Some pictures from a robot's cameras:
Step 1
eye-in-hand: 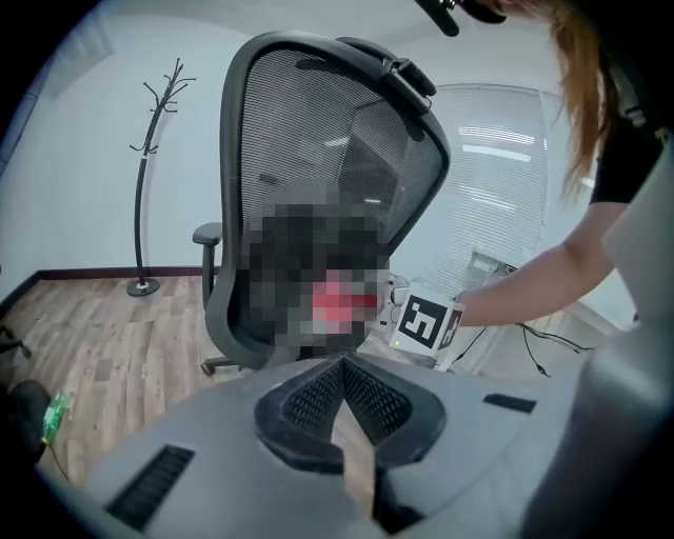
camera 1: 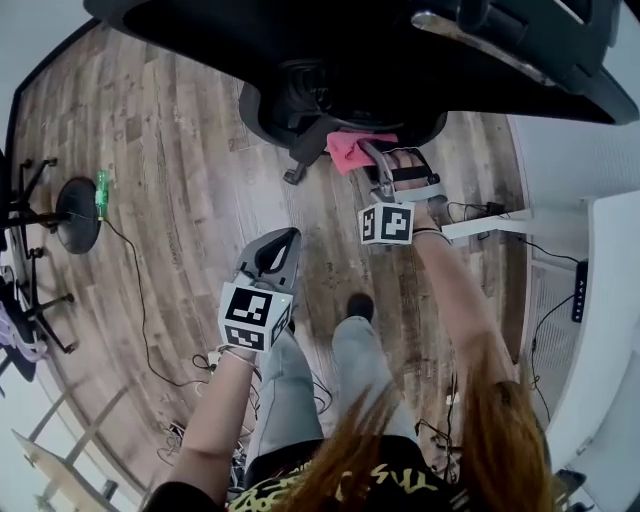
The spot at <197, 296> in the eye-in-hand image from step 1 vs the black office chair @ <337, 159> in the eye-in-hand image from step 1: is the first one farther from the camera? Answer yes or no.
yes

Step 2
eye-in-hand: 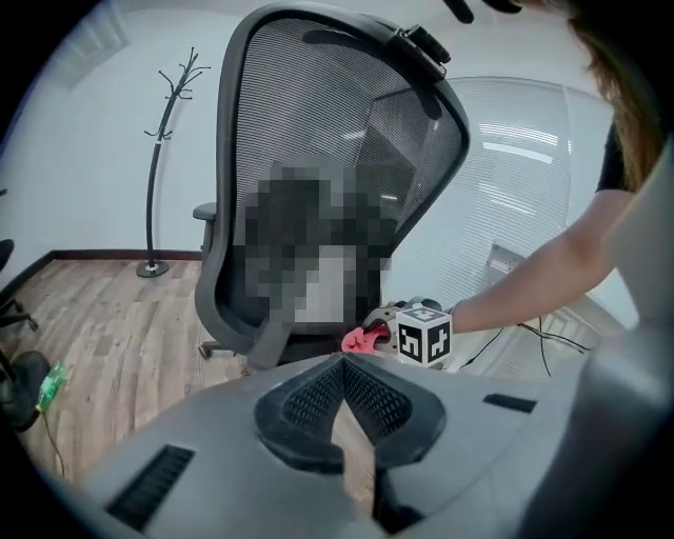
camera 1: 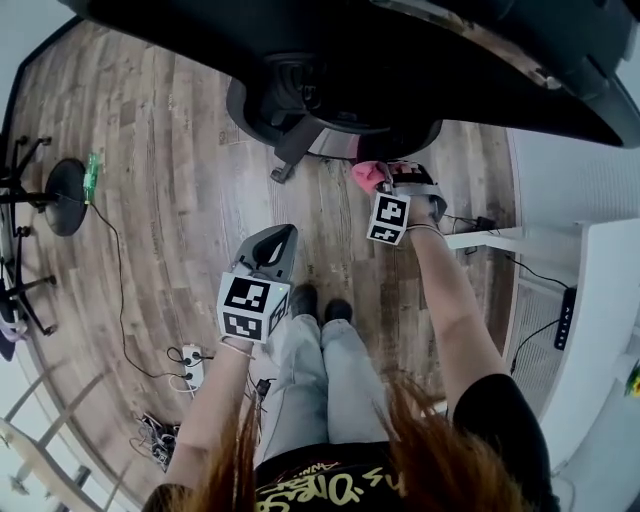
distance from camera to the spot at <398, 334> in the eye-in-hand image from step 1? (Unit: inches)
about 7.6 inches

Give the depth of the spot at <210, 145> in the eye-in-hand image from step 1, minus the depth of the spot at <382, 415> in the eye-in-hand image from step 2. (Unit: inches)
32.1 inches

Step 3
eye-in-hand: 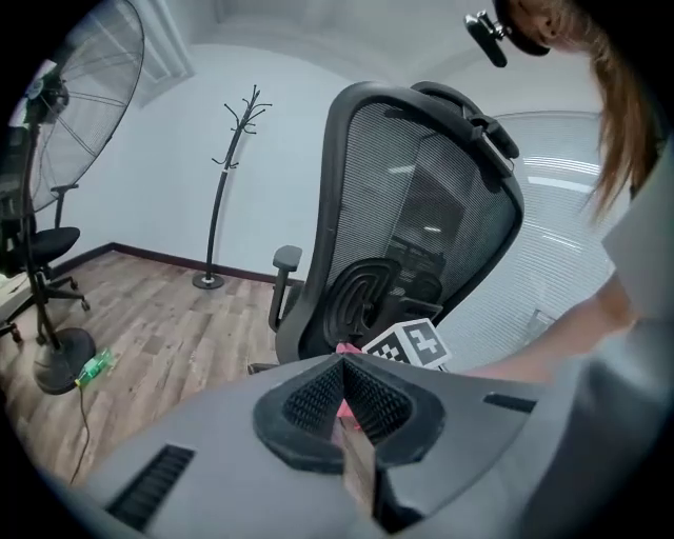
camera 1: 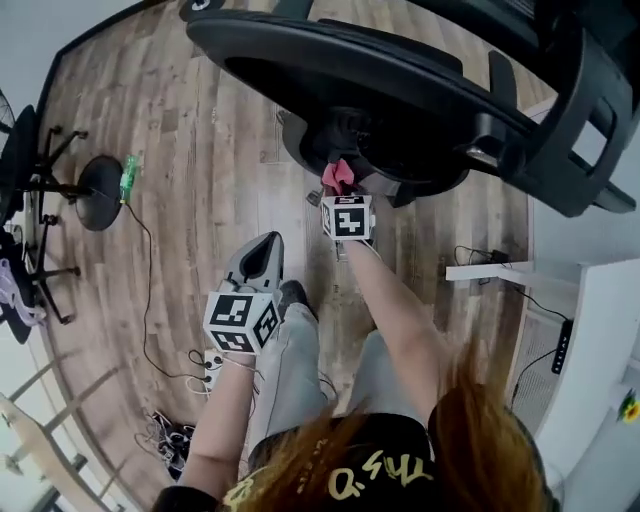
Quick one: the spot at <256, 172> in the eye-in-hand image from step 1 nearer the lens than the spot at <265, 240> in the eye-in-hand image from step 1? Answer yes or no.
yes

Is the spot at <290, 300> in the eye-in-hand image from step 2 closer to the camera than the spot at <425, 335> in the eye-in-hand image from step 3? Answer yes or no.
no

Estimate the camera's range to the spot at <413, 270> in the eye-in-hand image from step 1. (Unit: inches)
about 46.9 inches

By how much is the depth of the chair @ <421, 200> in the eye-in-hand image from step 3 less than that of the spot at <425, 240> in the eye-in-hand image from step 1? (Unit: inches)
34.0 inches

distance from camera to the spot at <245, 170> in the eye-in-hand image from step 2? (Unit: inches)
about 8.3 inches

